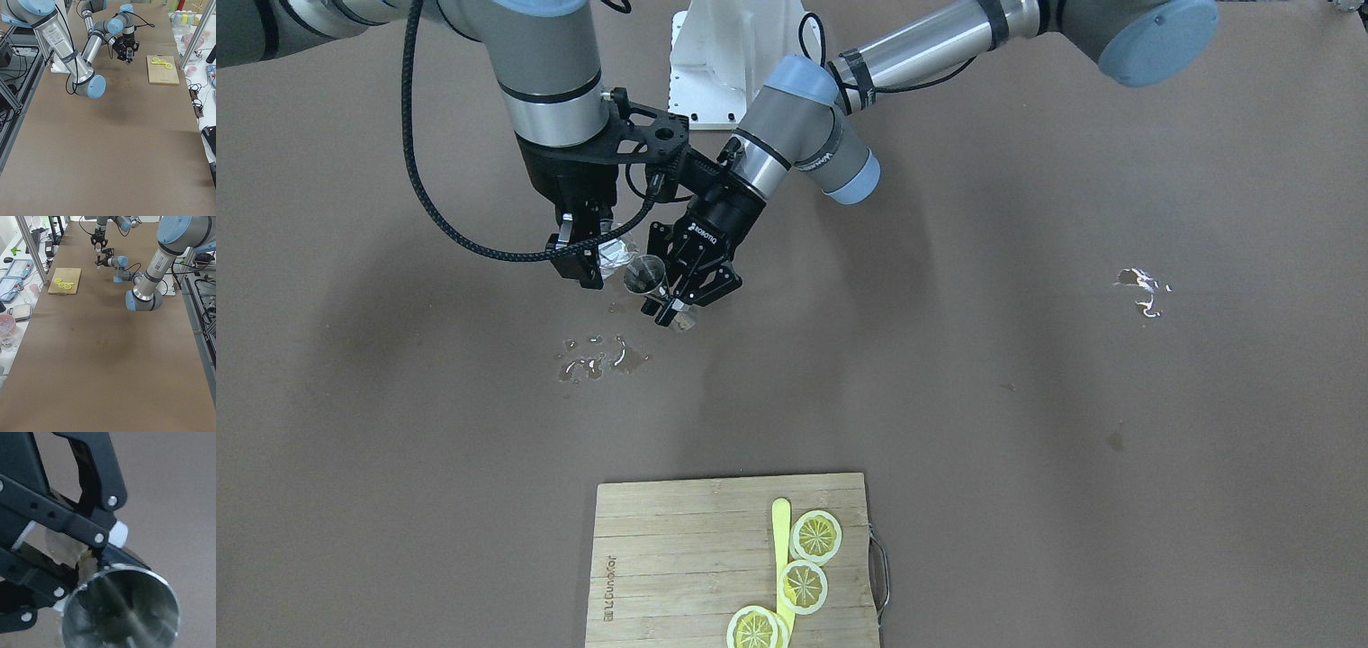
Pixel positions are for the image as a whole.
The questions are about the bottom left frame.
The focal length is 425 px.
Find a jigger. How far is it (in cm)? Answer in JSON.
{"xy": [120, 619], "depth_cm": 19.3}
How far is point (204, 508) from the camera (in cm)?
39.4
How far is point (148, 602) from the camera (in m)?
0.18
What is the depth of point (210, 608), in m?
0.40
